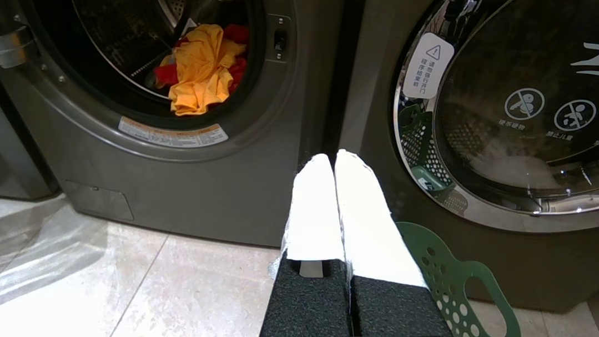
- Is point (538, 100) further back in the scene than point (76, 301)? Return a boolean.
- False
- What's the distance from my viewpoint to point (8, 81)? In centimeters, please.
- 71.8 cm
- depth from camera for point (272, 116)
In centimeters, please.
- 69.3 cm
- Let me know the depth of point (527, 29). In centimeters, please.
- 47.7 cm
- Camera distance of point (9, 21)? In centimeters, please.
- 65.7 cm
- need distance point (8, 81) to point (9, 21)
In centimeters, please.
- 12.4 cm
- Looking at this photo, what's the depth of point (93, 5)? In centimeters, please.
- 88.1 cm
